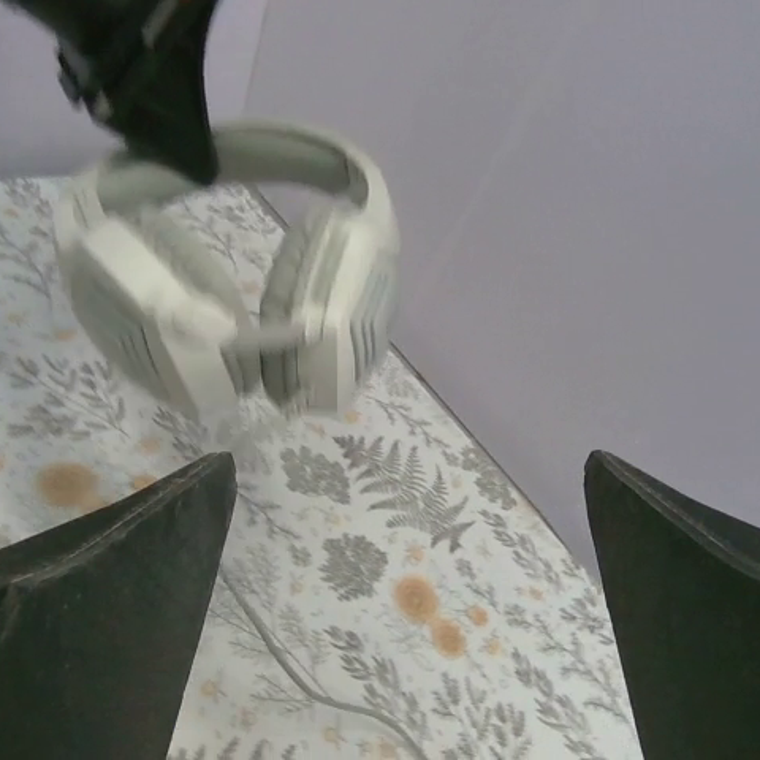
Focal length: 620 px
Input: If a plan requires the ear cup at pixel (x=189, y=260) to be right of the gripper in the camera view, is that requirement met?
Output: no
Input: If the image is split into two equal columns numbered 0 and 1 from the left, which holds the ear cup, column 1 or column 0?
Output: column 0
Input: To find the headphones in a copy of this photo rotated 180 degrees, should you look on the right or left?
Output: right
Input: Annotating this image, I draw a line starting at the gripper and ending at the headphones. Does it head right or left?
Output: left
